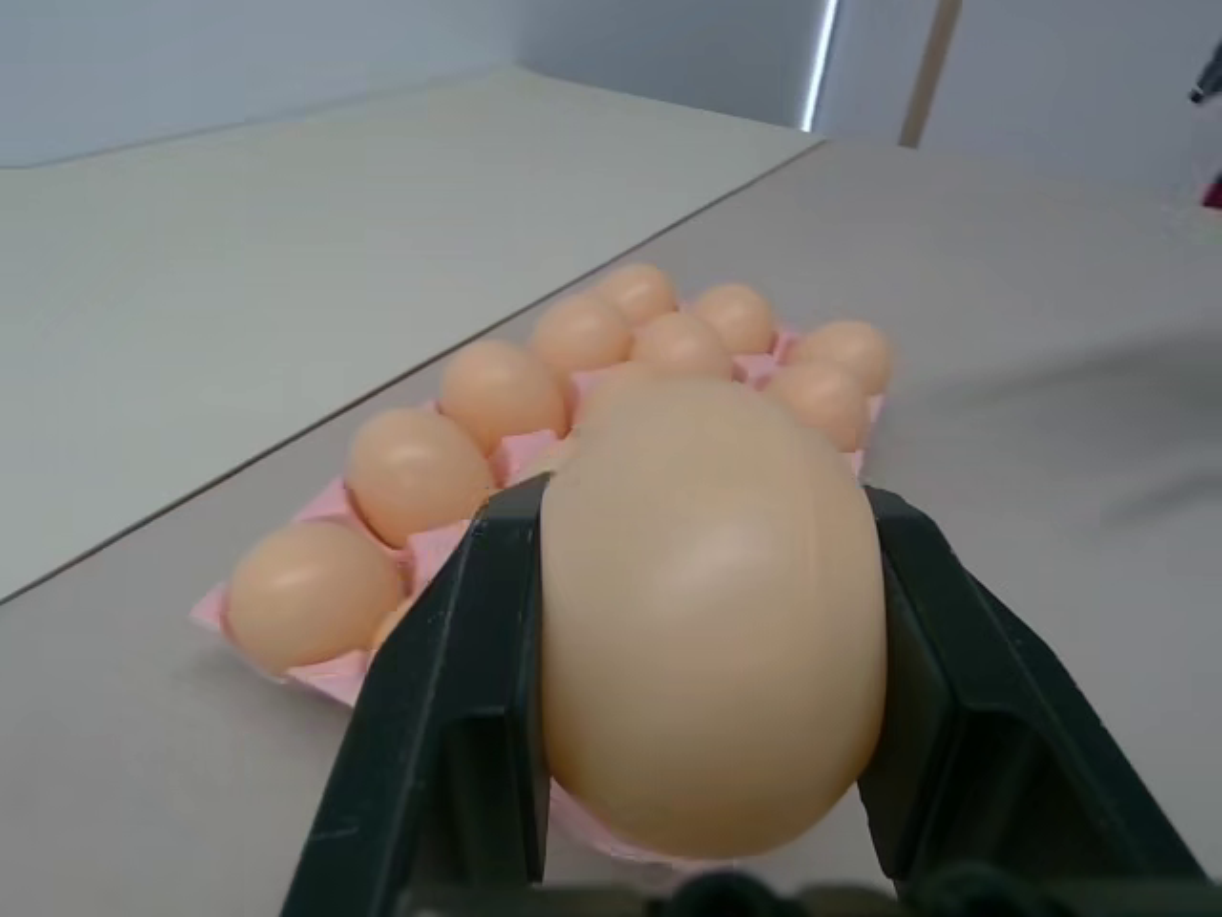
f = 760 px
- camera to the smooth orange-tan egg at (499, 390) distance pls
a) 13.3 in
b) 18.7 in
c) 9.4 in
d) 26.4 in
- c
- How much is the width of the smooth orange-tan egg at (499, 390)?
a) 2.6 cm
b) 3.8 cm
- b
